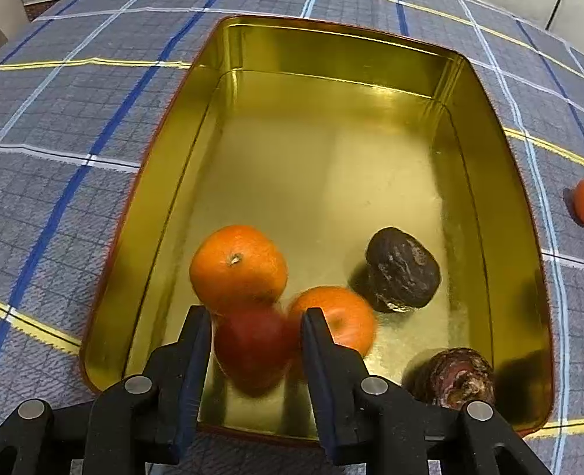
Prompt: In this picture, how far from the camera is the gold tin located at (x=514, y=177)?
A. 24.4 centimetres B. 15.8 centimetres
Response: B

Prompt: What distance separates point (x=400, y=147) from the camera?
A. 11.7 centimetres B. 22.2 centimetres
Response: B

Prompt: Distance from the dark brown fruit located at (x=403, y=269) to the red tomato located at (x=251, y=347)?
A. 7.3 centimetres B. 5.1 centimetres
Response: A

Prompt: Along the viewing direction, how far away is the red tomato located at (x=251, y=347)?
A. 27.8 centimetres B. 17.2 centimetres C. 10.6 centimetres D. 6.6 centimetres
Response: C

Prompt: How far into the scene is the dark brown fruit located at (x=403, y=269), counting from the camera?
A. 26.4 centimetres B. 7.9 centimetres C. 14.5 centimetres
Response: C

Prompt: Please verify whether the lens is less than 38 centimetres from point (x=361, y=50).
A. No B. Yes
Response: B

